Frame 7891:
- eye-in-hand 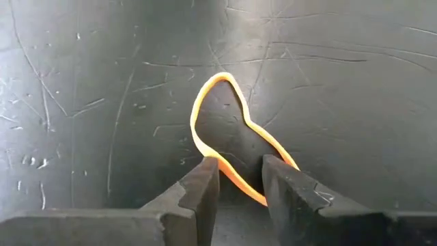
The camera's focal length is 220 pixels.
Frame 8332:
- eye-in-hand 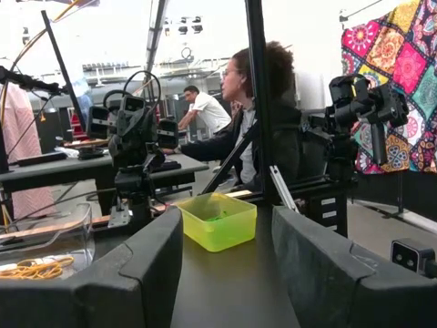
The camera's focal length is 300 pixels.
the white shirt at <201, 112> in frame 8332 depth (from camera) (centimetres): 458
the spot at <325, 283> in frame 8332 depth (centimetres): 7
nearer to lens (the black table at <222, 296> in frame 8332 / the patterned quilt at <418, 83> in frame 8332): black table
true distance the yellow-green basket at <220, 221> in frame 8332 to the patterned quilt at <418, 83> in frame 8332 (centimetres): 238
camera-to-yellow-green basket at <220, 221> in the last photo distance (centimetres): 56
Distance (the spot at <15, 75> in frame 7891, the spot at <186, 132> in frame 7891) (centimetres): 8
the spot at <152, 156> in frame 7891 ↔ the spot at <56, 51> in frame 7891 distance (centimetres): 6
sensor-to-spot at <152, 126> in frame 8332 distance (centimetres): 58
